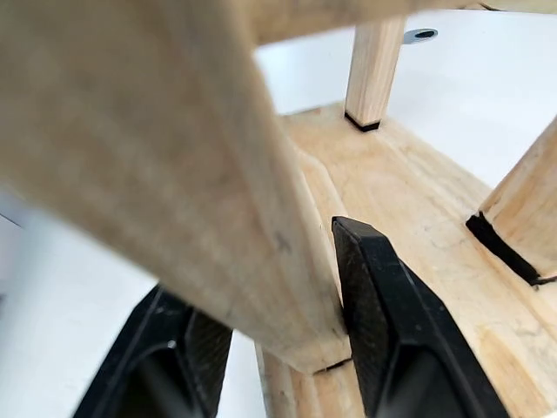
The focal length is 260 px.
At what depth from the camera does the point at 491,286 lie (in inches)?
4.89

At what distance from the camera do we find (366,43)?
0.21 metres

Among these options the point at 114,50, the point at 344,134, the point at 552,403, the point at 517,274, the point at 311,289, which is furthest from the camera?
the point at 344,134

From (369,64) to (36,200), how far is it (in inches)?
9.13

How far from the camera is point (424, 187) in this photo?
0.577 feet

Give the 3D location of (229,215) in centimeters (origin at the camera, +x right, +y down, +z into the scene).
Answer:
(-1.0, -0.1, 4.9)

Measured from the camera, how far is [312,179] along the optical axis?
0.631 feet

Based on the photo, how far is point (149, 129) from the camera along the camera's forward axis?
3.6 cm

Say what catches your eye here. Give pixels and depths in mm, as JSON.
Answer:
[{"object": "board", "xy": [435, 210], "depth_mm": 160}, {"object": "leg", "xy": [175, 157], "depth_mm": 40}]

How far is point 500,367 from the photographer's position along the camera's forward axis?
105 millimetres

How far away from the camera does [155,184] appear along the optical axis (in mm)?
41

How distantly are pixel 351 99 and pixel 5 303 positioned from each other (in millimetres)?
340

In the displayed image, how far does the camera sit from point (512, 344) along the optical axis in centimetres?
10.9

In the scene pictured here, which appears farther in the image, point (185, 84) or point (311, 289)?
point (311, 289)

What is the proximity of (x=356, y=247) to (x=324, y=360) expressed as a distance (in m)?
0.05

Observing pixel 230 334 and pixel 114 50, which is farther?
pixel 230 334

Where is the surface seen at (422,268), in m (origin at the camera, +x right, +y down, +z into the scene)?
(0.073, 0.026, 0.139)

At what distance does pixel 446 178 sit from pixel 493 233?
5.3cm
